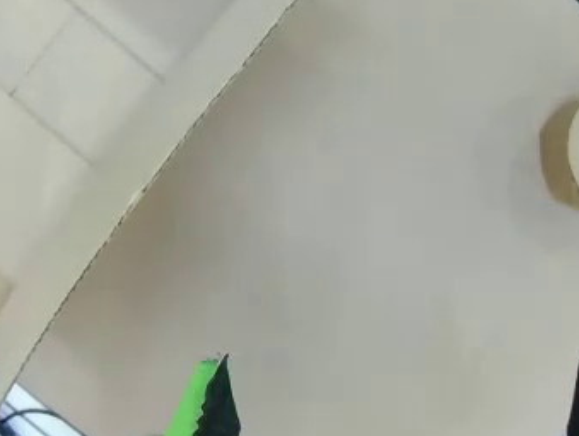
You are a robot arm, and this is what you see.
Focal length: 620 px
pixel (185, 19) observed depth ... 505 mm
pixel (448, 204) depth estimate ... 535 mm
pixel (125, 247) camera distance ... 504 mm
